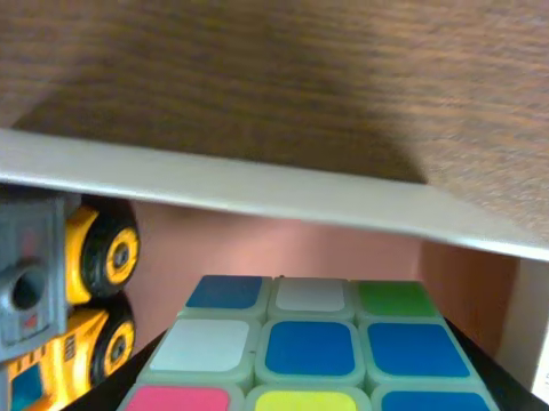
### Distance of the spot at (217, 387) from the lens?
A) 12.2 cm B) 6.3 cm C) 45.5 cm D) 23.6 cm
B

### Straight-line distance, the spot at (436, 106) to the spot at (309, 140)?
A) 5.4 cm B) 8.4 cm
A

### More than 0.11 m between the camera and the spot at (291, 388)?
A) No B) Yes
A

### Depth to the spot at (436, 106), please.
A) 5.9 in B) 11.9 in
A

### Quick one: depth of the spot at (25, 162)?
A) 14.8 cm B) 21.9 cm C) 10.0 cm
C

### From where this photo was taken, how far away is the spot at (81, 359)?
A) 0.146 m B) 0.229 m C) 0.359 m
A

